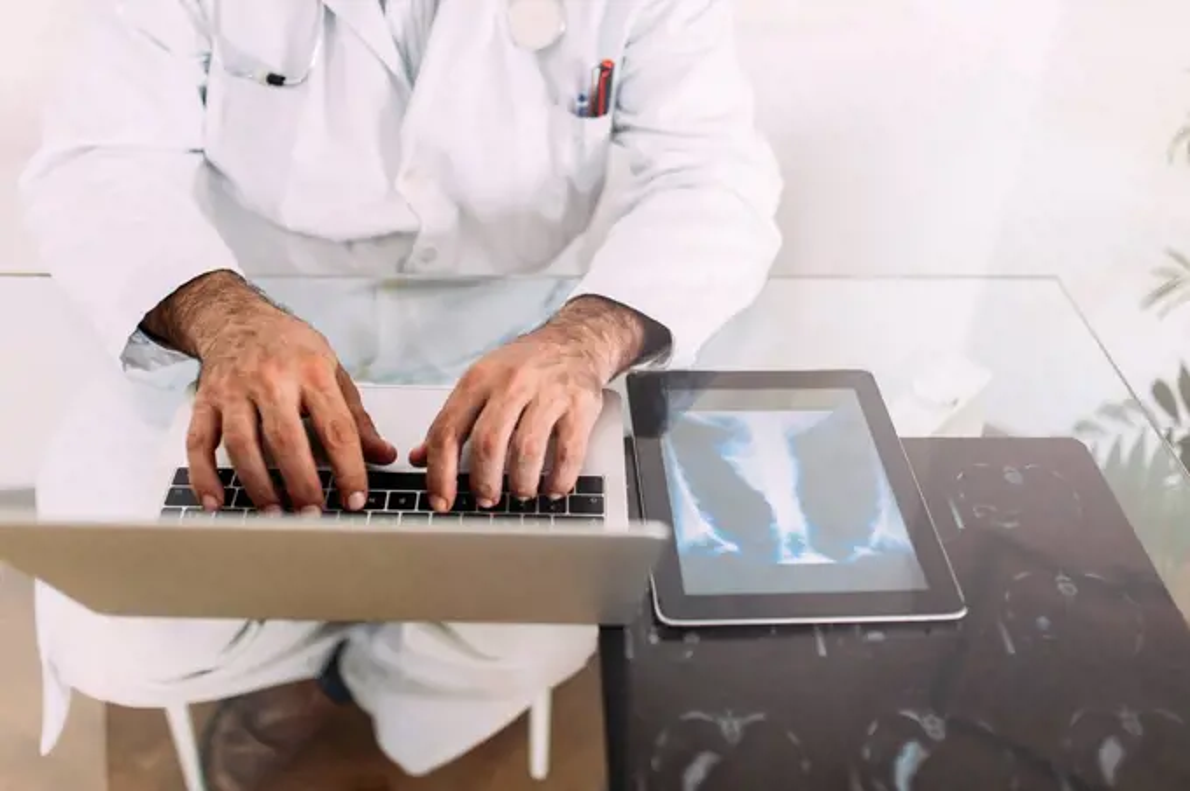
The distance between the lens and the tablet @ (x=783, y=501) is 108 centimeters.
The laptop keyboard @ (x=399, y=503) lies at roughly 102 centimeters from the camera.
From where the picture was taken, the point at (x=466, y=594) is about 96 centimeters away.
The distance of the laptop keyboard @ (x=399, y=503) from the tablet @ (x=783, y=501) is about 24 centimeters.
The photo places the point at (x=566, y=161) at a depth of 126 centimeters.
